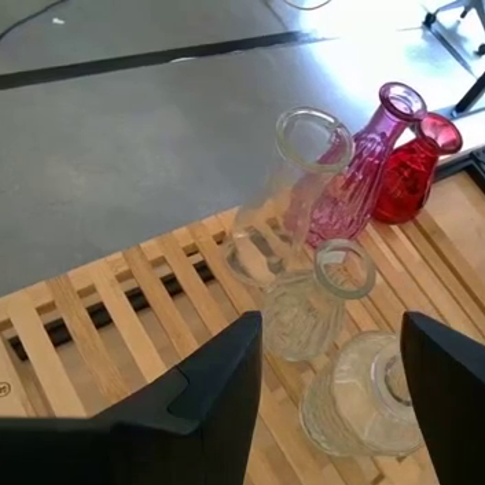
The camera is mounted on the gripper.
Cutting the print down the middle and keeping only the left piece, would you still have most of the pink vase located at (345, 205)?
no
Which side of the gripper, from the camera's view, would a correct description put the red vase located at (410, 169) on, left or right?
right
